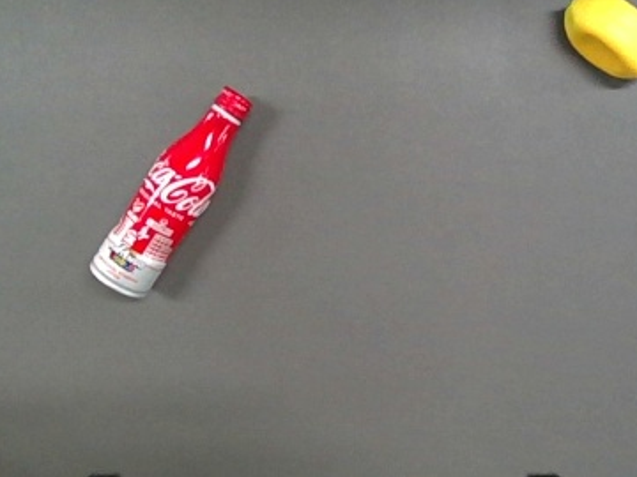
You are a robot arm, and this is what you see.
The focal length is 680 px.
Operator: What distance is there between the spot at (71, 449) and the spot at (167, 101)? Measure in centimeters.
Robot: About 32.2 cm apart.
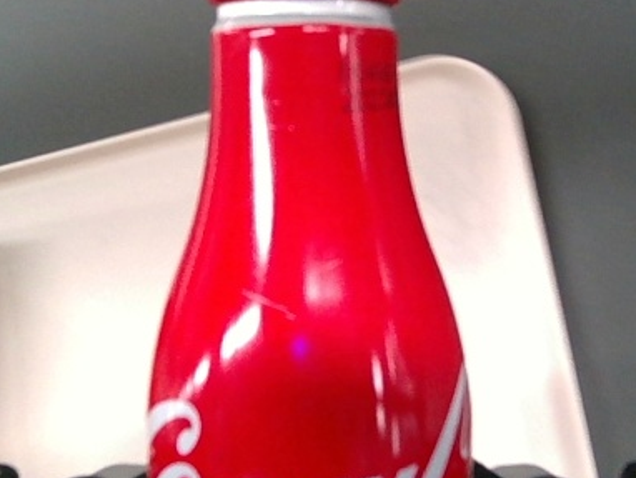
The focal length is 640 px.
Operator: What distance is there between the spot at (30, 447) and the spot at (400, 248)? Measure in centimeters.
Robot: About 30.4 cm apart.
